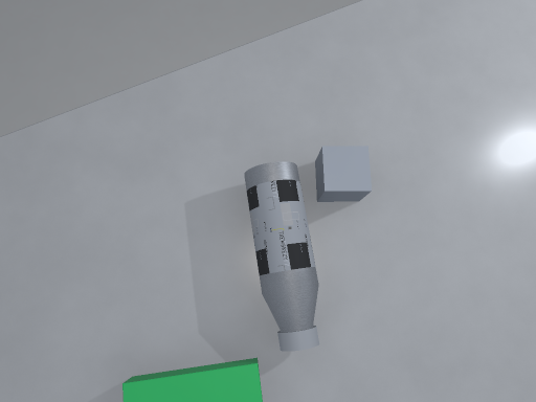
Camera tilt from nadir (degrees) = 13°
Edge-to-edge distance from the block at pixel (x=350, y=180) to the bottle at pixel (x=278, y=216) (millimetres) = 16 mm
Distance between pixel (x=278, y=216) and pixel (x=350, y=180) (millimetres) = 65 mm
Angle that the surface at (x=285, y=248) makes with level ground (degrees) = 2°
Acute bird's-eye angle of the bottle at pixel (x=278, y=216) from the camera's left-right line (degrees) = 81°
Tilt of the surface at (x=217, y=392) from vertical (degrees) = 90°
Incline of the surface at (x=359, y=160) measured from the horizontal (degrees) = 0°
